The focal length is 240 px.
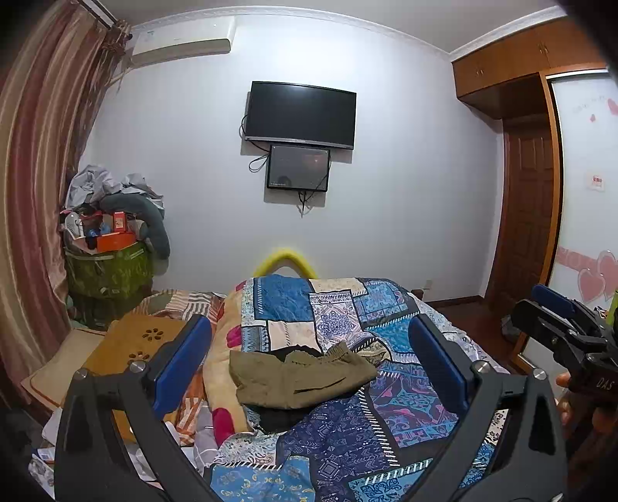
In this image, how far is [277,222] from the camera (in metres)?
1.557

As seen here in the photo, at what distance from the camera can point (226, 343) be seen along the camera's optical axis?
0.636 m

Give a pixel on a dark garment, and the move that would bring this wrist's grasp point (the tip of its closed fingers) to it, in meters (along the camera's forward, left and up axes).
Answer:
(281, 418), offset (0.261, 0.058, -0.312)

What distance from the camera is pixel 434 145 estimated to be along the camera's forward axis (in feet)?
5.306

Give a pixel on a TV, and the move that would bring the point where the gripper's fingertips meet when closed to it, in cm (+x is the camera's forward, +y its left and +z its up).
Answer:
(301, 114), offset (121.1, 5.6, 89.4)

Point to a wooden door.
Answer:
(529, 216)

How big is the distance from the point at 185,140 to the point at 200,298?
1.076 meters

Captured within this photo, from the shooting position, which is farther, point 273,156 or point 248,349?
point 273,156

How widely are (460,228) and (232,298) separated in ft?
6.509

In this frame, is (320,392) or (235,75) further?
(235,75)

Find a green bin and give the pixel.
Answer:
(106, 270)

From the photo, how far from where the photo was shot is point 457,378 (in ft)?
0.215

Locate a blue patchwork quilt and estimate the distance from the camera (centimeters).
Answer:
(359, 433), 29.4 centimeters

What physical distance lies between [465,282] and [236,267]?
7.059ft

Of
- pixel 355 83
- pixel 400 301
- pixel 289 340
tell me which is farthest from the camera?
pixel 355 83

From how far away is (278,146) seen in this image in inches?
53.95

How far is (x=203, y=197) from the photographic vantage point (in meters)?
1.431

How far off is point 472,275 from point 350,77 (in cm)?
216.5

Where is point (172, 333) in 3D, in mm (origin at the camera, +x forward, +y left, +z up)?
(642, 445, -273)

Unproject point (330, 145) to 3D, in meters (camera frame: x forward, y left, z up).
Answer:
(1.424, -0.135, 0.669)

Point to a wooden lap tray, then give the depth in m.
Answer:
(131,343), 0.524 m

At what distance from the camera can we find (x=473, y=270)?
2.008 m

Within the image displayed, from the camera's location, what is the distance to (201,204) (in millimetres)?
1438
